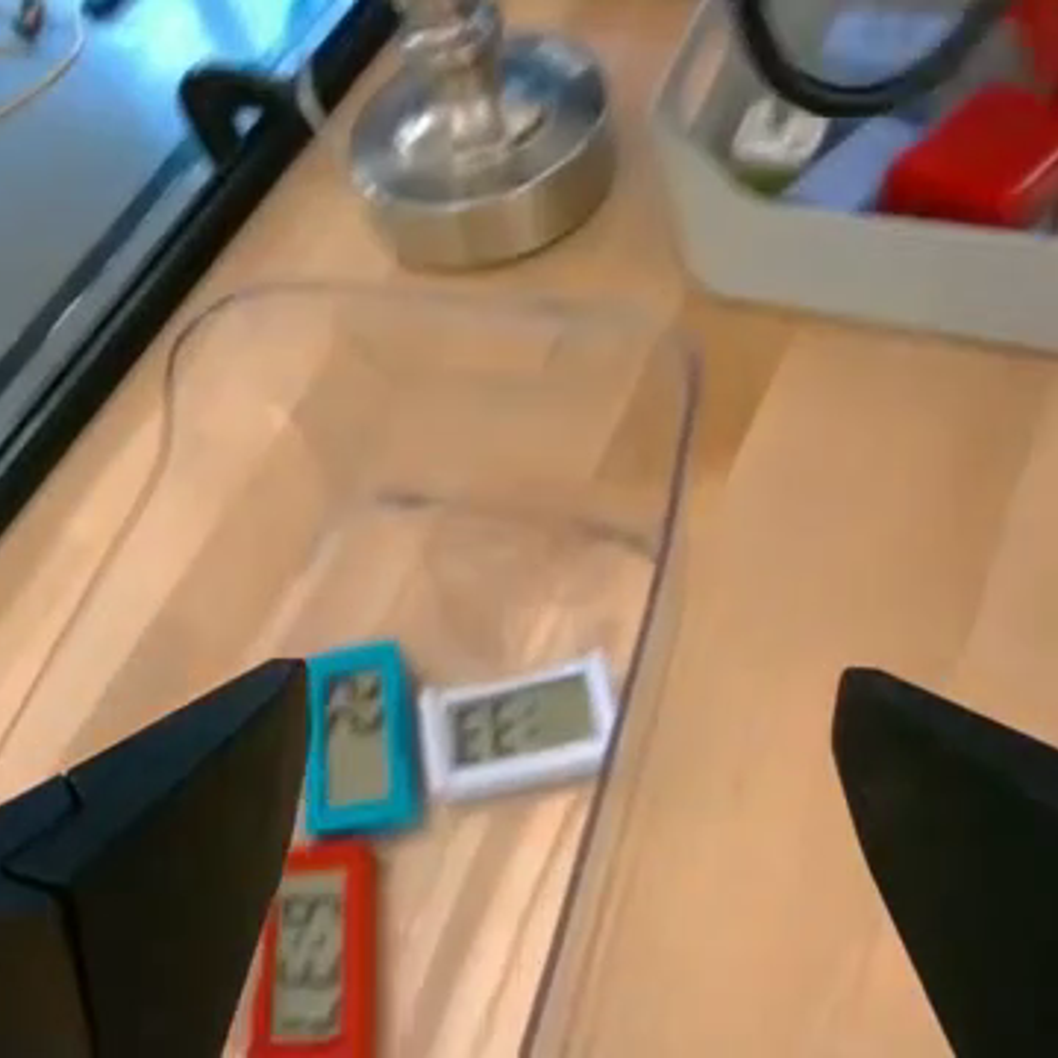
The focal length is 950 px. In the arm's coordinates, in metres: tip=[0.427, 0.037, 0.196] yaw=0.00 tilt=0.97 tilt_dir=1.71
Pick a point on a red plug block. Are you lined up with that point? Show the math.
Red plug block: pixel (994, 166)
Where the gripper would land if lowered vertically: (656, 995)
Gap right in the picture ≈ 0.145 m
Gap up in the picture ≈ 0.242 m
Picture right, in the arm's axes = (cos(yaw), sin(yaw)) = (cos(0.00), sin(0.00)) = (1.000, 0.000)
Picture up, in the arm's axes = (-sin(yaw), cos(yaw)) = (0.000, 1.000)
Move = gap right * picture right + gap up * picture up = 0.145 * (1.000, 0.000) + 0.242 * (0.000, 1.000) = (0.145, 0.242) m
Target = tip + move = (0.427, 0.037) + (0.145, 0.242) = (0.572, 0.279) m
Distance to move = sqrt(0.145^2 + 0.242^2) = 0.282 m
Lined up (within 0.02 m)? 0.282 >= 0.02, so no
